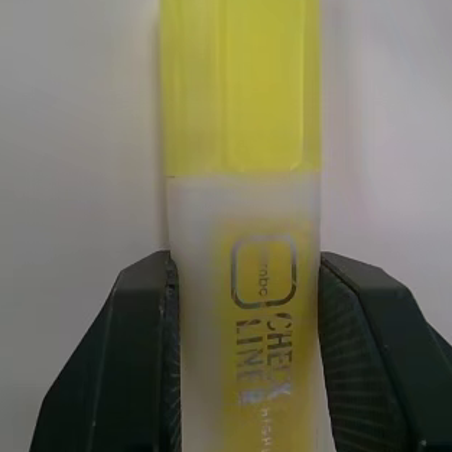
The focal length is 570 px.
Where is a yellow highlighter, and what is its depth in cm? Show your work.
Position in the image: (241, 9)
Endpoints: (178, 268), (317, 267)
Span in the image = √((317 - 178)² + (268 - 267)²) = 139 px
True span ≈ 2.2 cm
Depth = focal length · true span / span in the image = 570 · 2.2 / 139 = 9.0 cm
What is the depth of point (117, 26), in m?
0.094
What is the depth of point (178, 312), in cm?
8.6
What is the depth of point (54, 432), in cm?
6.1
